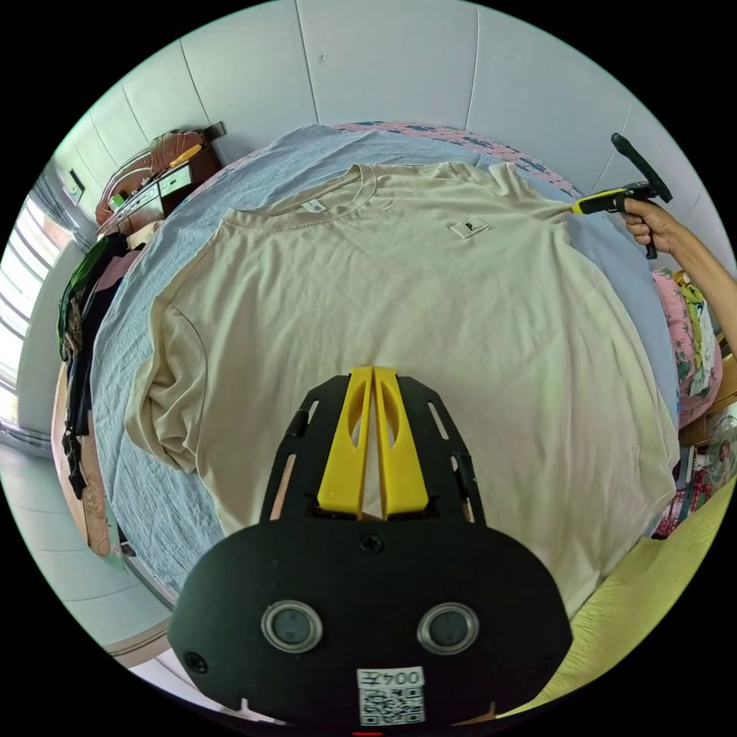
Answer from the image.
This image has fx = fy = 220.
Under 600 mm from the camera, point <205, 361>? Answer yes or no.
Yes
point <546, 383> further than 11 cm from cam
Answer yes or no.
Yes
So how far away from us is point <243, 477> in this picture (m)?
Roughly 0.19 m from the viewpoint.
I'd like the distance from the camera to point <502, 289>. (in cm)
It's 25 cm away.
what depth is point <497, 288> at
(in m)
Looks like 0.25 m.
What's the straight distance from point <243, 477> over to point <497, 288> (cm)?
Just about 39 cm.
